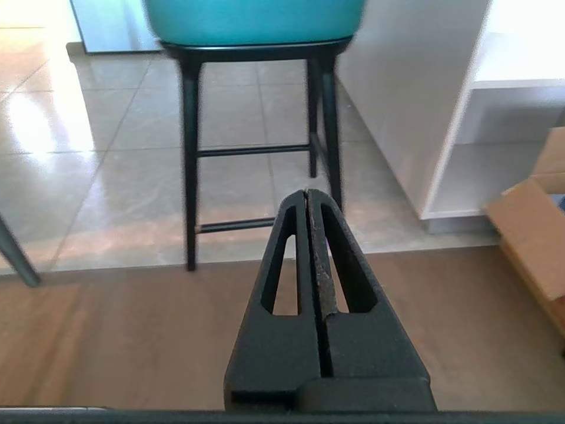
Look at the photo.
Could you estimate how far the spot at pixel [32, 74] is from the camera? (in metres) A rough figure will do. 2.03 meters
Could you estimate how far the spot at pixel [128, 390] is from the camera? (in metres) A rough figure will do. 0.75 meters
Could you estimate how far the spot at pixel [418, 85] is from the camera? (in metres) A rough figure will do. 0.97 meters
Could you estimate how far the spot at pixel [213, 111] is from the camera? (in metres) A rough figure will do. 1.72 meters
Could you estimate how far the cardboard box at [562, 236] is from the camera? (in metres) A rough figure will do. 0.80 meters
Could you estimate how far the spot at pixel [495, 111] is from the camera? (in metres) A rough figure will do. 1.19 meters
